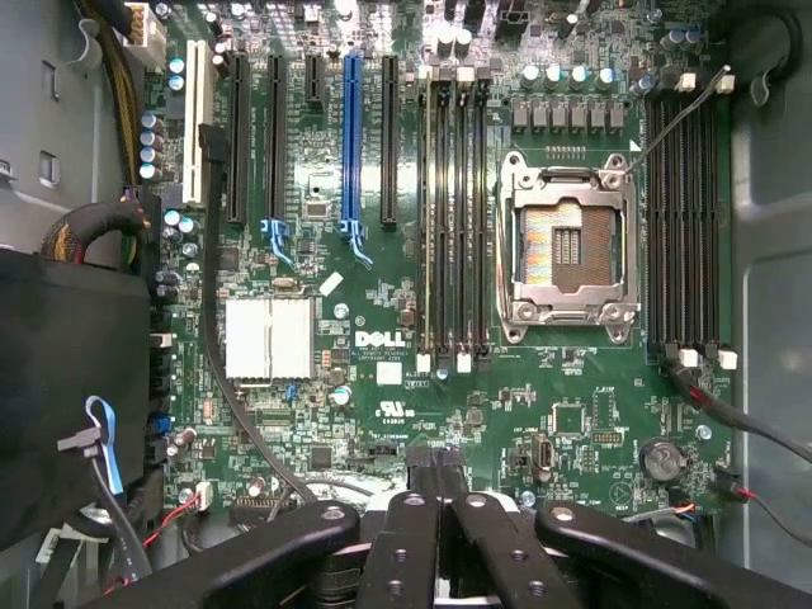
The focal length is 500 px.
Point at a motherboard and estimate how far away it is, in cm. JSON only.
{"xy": [463, 273], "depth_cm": 26.6}
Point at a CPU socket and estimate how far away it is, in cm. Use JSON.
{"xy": [565, 218], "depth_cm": 26.7}
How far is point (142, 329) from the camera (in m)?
0.238
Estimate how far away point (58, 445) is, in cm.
16.7
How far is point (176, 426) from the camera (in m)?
0.267
